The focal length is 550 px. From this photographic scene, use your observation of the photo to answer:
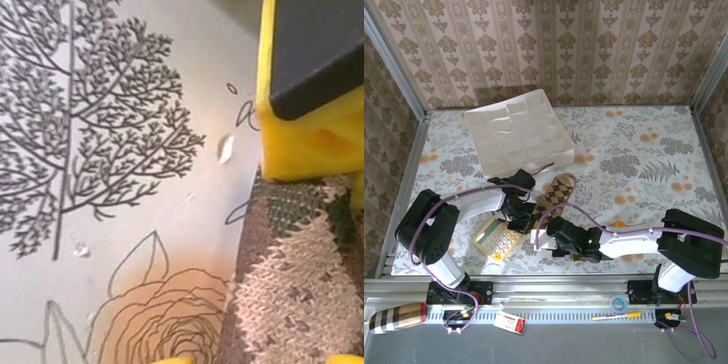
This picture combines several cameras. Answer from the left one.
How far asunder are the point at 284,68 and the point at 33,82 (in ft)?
0.19

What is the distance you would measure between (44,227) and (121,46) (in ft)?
0.14

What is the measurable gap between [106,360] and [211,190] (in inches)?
1.66

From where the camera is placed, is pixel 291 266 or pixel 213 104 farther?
pixel 213 104

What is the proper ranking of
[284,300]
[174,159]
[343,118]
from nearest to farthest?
[343,118] → [284,300] → [174,159]

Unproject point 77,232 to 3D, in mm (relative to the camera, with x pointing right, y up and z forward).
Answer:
(-21, -10, 115)

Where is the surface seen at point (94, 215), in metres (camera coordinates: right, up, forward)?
(-0.018, -0.007, 0.117)

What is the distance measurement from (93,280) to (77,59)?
46mm

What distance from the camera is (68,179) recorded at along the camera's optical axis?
116mm

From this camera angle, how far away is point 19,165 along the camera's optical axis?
4.46 inches

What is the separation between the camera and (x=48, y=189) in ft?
0.38

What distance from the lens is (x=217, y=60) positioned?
130 mm

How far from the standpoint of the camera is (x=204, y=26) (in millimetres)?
130

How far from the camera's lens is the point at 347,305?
98 millimetres

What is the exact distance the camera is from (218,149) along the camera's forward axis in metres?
0.13

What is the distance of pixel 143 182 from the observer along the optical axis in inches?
4.76

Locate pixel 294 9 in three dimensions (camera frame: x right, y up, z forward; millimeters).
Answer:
(18, 27, 84)

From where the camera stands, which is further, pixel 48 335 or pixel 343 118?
pixel 48 335

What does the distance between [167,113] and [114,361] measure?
2.12 inches

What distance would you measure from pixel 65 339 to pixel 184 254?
0.03 metres

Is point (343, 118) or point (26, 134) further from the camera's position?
point (26, 134)

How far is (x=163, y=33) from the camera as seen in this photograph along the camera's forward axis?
127 mm

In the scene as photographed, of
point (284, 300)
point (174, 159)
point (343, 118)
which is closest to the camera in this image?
point (343, 118)
